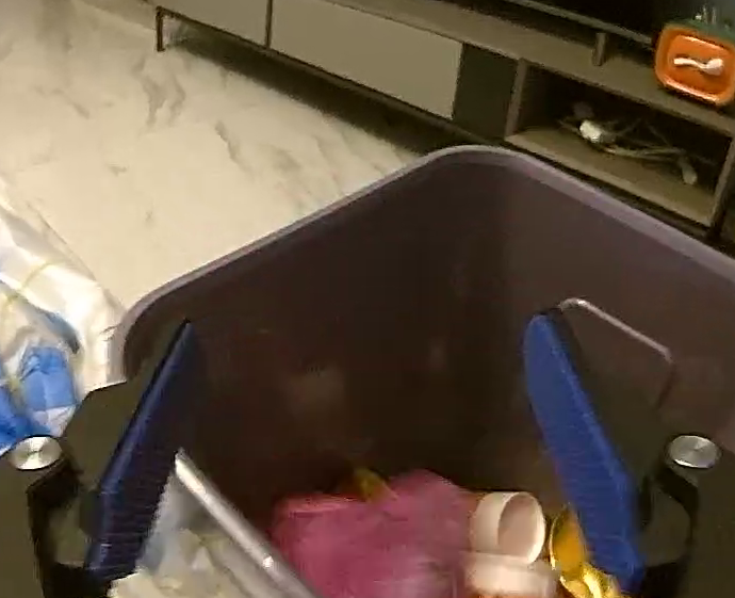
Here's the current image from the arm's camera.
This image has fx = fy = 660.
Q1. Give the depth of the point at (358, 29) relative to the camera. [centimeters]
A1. 153 cm.

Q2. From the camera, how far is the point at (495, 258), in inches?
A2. 14 in.

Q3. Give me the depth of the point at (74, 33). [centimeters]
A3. 231 cm.

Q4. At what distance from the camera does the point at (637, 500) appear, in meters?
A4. 0.07 m.

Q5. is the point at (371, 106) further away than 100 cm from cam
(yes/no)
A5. Yes.

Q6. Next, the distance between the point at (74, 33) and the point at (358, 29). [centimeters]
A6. 148 cm.

